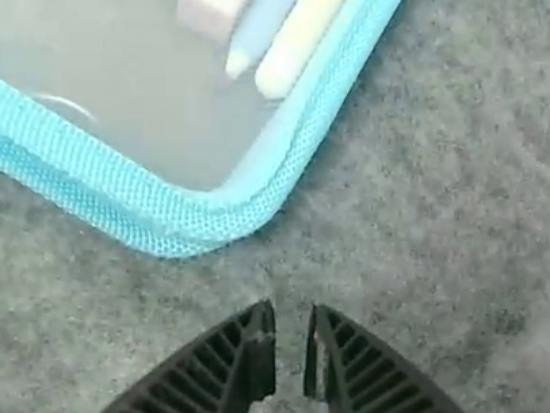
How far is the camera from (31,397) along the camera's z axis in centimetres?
14.6

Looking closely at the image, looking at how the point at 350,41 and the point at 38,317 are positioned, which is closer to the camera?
the point at 38,317

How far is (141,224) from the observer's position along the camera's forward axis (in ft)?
0.498

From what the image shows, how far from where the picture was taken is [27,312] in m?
0.151

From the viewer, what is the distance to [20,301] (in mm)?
152

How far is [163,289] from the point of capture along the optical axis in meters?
0.159

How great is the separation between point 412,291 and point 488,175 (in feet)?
0.155

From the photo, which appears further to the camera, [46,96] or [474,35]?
[474,35]

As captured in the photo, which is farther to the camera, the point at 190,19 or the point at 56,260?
the point at 190,19

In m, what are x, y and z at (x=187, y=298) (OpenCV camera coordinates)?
(-0.022, 0.024, 0.159)

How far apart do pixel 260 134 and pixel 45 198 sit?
58mm

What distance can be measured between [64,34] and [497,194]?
5.28 inches

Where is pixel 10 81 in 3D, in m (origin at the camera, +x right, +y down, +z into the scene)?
(-0.069, -0.032, 0.168)

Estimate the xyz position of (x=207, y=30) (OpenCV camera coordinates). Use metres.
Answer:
(-0.019, -0.052, 0.184)

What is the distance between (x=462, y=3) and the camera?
0.206m

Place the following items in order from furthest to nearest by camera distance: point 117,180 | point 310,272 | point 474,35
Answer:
point 474,35 > point 310,272 > point 117,180

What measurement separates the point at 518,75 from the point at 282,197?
9.9cm

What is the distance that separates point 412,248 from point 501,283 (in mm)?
29

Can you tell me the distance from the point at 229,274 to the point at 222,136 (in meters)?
0.040

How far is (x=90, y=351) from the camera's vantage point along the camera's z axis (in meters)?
0.151

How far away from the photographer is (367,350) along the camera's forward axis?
113mm

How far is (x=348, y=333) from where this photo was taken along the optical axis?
12.3cm

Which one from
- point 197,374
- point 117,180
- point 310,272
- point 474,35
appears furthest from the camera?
point 474,35
